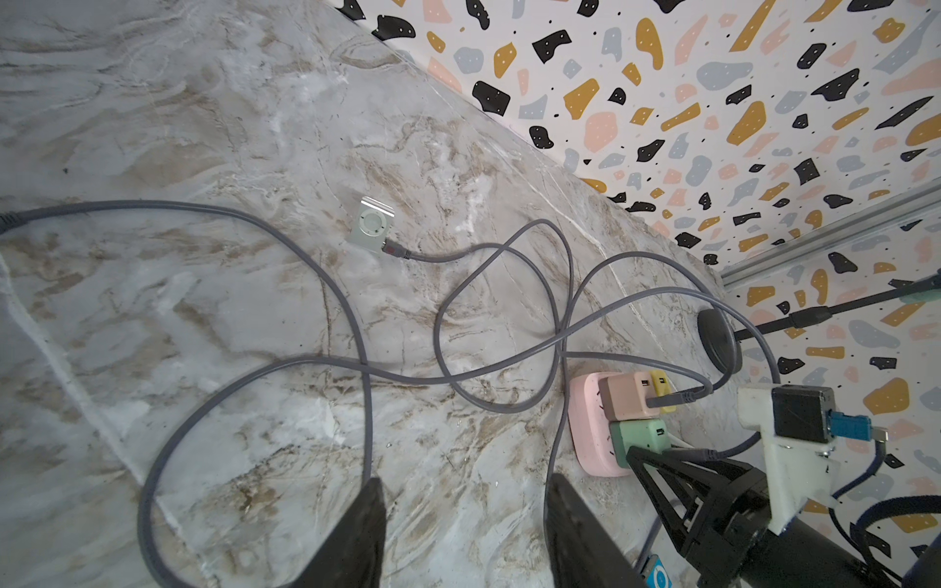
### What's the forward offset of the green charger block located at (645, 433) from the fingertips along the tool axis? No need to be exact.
Approx. 16 centimetres.

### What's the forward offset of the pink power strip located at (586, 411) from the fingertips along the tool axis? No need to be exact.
Approx. 19 centimetres.

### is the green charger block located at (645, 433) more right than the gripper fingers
Yes.

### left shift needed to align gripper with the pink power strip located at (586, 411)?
No.

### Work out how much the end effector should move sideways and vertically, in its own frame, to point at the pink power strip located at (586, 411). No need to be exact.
Right 12 centimetres / down 15 centimetres.

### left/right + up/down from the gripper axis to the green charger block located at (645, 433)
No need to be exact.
Right 17 centimetres / down 15 centimetres.

